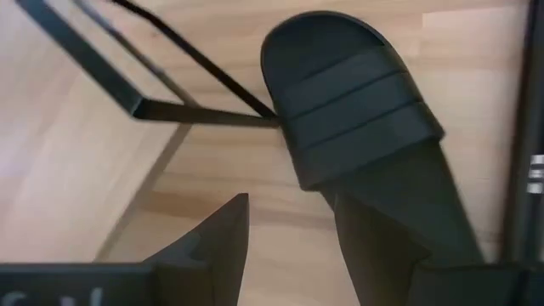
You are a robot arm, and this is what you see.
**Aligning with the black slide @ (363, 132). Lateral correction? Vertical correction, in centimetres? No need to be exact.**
6 cm to the right / 0 cm up

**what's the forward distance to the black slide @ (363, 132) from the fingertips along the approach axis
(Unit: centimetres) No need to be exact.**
9 cm

